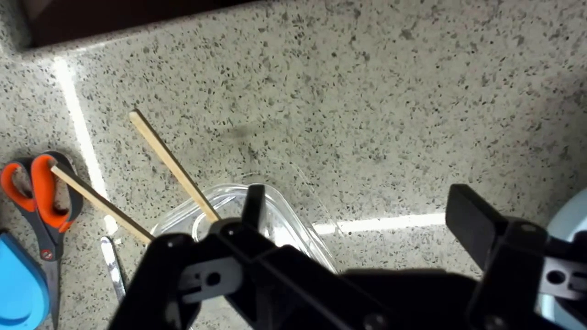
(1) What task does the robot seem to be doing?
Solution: Possibly handling chopsticks or a clear container
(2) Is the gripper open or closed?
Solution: Open
(3) Is the pale blue bowl located at (571,217) at less than 37 centimetres from the camera? True or false?
Solution: True.
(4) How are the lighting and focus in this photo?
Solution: The photo is fairly clear, with bright streaks of light reflected off the speckled surface.
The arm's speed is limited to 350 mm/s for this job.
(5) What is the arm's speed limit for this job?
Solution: The arm's speed limit is 350 mm/s.
(6) Are the camera and the point at (475,260) less than 7 centimetres apart? True or false?
Solution: False.
(7) How far is the point at (475,260) to the pale blue bowl located at (571,217)?
Solution: Roughly 13.9 centimetres.
(8) which one is more distant the point at (223,282) or the point at (88,58)
Solution: The point at (88,58).
